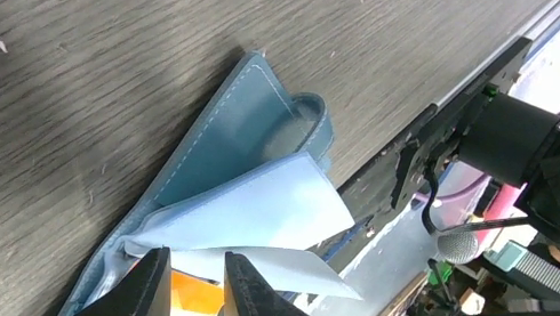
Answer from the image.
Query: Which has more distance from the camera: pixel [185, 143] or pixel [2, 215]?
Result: Pixel [185, 143].
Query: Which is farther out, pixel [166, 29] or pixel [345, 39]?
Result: Pixel [345, 39].
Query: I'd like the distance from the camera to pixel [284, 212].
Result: Approx. 6.7 in.
